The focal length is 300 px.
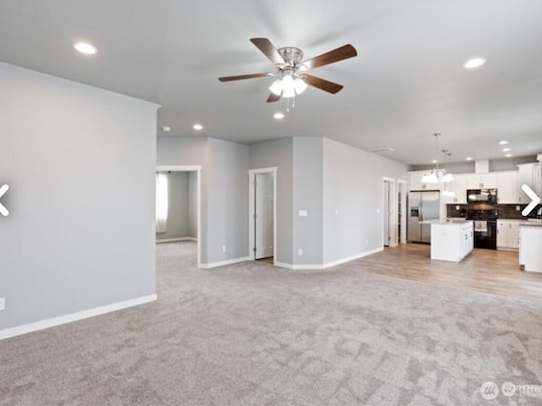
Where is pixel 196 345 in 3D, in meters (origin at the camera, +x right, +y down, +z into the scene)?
(-0.70, 1.33, 2.84)

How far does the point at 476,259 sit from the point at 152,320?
713cm

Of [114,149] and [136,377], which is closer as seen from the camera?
[136,377]

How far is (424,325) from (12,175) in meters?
4.55

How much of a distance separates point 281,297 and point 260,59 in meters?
3.04

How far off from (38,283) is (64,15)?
8.45 feet

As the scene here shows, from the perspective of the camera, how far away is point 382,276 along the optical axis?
547cm

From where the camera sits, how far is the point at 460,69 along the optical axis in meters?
3.11

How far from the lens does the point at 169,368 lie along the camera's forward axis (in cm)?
245

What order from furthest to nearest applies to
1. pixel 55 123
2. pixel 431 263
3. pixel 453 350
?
pixel 431 263
pixel 55 123
pixel 453 350

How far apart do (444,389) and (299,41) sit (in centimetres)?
291

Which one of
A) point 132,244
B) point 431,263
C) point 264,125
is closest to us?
point 132,244

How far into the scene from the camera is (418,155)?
8.53 m

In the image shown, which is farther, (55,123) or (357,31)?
(55,123)

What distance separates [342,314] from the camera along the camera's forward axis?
3633 mm

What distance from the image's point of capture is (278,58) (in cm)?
265

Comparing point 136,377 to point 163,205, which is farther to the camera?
point 163,205

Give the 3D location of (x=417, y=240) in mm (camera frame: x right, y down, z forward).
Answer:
(4686, 1200, 9836)

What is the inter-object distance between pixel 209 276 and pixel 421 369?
374 cm

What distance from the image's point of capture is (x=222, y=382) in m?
2.26

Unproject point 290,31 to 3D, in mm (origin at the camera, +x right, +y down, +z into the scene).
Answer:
(154, -1361, 2410)

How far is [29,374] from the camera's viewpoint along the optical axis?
2340 millimetres

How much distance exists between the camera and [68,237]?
11.0 ft
